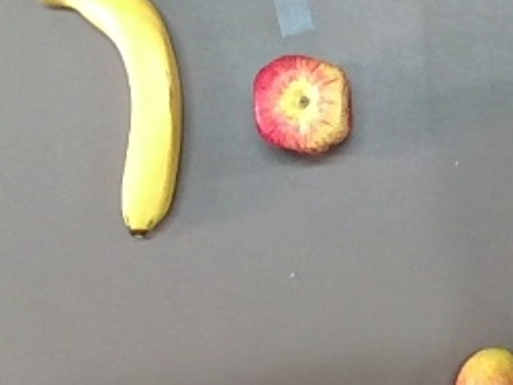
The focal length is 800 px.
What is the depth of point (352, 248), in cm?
59.3
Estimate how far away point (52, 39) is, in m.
0.578
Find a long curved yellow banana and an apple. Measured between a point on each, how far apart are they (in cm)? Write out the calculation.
Long curved yellow banana: at (103, 1), depth ≈ 54.7 cm
Apple: at (303, 93), depth ≈ 51.7 cm
Gap in the image plane ≈ 15.7 cm
Depth gap = 54.7 - 51.7 = 3.0 cm
Total distance = √(gap in the image plane² + depth gap²) = √(15.7² + 3.0²) = 16.0 cm
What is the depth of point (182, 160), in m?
0.588
